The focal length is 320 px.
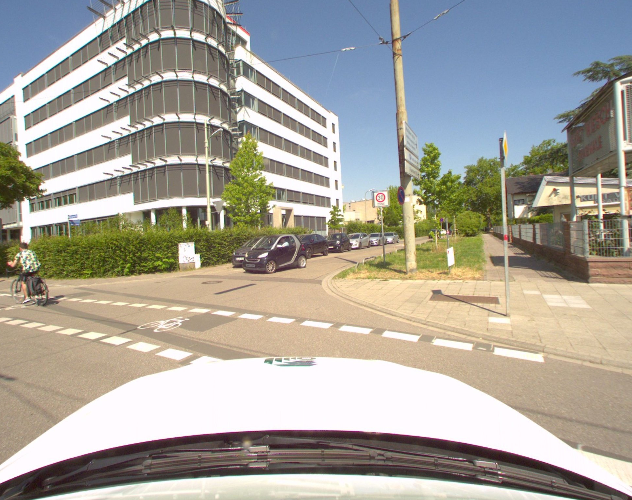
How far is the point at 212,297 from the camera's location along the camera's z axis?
24.5ft

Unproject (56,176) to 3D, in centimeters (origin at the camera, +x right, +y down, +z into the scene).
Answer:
(-2624, -730, 2916)

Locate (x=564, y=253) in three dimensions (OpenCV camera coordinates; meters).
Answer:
(6.92, 0.08, 9.70)

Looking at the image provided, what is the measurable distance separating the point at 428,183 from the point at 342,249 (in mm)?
8839

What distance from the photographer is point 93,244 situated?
528 inches

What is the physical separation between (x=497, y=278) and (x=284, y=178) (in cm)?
3210

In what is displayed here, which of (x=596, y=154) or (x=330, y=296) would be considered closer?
(x=330, y=296)

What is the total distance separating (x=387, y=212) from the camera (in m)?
65.9

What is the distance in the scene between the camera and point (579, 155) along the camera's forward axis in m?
10.5

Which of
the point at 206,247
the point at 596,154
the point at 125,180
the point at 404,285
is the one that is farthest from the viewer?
the point at 125,180

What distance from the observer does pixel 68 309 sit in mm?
6711

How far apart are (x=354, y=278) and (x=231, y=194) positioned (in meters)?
15.2

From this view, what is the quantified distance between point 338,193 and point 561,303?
4846 cm

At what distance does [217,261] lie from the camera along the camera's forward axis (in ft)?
55.9

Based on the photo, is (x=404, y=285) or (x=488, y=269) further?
(x=488, y=269)

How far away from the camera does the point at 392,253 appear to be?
16425mm

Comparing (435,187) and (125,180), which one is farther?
(125,180)

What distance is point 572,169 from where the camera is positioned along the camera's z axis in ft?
37.1

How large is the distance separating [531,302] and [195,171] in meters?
21.8

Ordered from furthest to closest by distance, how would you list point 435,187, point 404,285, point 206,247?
point 435,187, point 206,247, point 404,285

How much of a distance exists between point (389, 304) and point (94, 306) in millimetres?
6509

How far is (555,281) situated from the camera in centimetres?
776

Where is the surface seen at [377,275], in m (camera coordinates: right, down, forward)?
(1.77, 0.74, 9.77)
